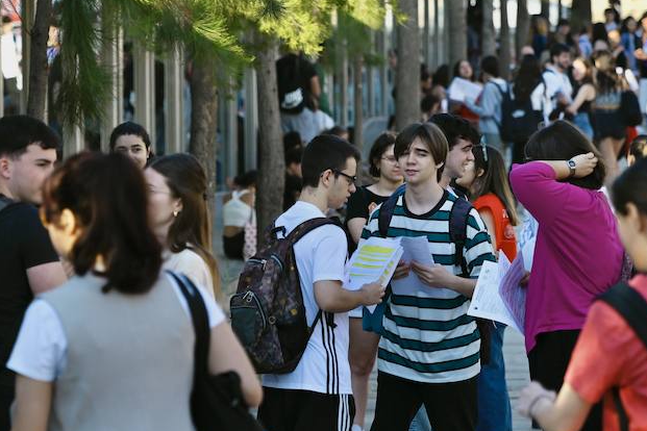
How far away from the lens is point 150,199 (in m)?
8.76

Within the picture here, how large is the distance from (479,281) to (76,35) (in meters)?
9.24

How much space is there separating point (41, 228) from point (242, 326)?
118 inches

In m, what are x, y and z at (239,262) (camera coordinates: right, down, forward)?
(-0.84, 0.47, 40.19)

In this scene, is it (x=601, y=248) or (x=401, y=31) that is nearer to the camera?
(x=601, y=248)

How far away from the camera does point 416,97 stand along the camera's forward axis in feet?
185

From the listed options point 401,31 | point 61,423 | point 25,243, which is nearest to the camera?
point 61,423

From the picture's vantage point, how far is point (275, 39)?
33.9 metres

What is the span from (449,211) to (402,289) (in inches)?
16.6

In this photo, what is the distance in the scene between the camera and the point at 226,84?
1119 inches

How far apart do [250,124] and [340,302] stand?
1676 inches

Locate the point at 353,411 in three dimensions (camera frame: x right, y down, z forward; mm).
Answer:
(116, 753, 15447)

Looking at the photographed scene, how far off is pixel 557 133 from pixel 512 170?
354mm

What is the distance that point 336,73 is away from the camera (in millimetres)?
69794

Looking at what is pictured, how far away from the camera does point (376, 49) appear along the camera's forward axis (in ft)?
245

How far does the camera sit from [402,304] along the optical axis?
15725 mm

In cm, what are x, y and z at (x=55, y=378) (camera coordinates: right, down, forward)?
(-56, 34, 842)

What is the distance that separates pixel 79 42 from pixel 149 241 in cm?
1601

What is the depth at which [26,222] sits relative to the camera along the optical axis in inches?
470

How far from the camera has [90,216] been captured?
855cm

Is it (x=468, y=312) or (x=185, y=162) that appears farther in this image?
(x=468, y=312)

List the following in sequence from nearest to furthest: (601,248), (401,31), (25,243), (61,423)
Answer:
(61,423)
(25,243)
(601,248)
(401,31)

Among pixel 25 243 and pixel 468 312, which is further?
pixel 468 312
